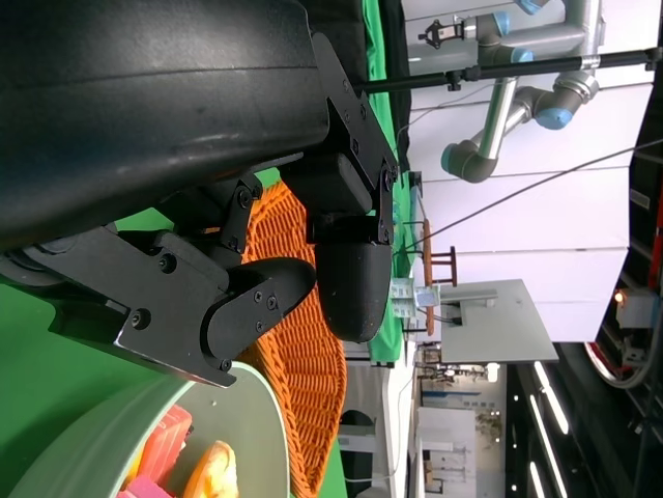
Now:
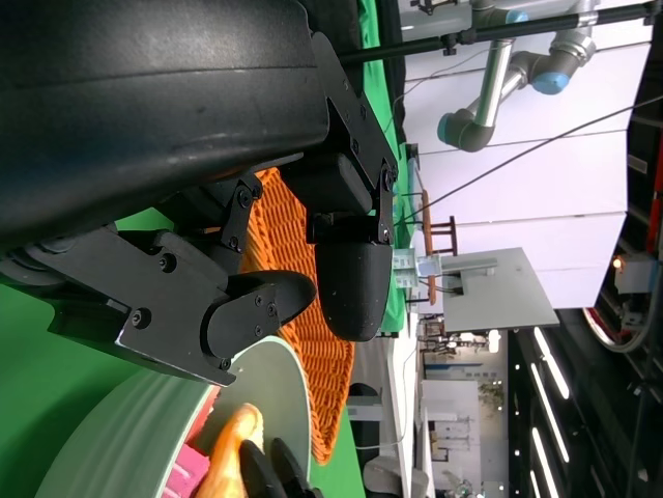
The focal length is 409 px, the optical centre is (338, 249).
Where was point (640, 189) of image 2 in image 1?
[643, 224]
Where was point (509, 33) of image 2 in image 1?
[513, 72]
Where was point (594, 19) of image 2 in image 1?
[596, 62]
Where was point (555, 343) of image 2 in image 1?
[555, 376]
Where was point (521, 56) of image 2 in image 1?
[525, 91]
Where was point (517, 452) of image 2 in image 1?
[514, 487]
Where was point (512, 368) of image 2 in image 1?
[510, 399]
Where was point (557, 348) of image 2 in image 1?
[557, 380]
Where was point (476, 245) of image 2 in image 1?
[475, 276]
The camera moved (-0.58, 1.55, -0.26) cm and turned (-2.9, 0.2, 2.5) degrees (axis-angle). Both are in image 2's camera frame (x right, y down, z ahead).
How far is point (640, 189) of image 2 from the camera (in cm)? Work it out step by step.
Same point in image 1: (643, 224)
Lens distortion: small
Corrected for the turn = (643, 224) rotated by (2.9, -0.2, -2.5) degrees = (641, 190)
Parallax in x = 641 − 640 = 1 px, too small to triangulate
Depth ≈ 432.1 cm
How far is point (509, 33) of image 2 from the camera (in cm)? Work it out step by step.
Same point in image 1: (513, 72)
Lens distortion: small
Corrected for the turn = (513, 72) rotated by (2.9, -0.2, -2.5) degrees = (507, 39)
Parallax in y = 39 − 33 = 6 px, too small to triangulate
Depth ≈ 72.1 cm
